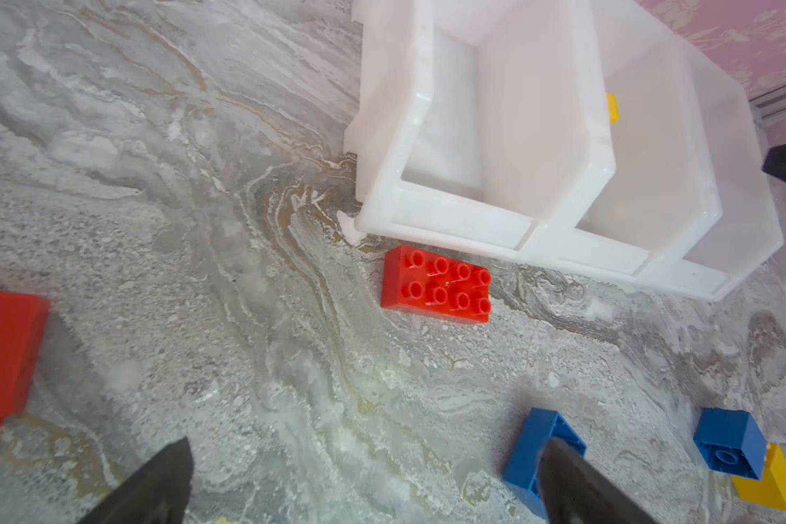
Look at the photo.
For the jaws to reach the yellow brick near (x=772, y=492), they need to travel 35 centimeters to the right, 22 centimeters down and 12 centimeters forward.
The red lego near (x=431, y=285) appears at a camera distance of 20 centimeters.
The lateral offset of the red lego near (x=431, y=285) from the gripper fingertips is 4 centimeters to the right.
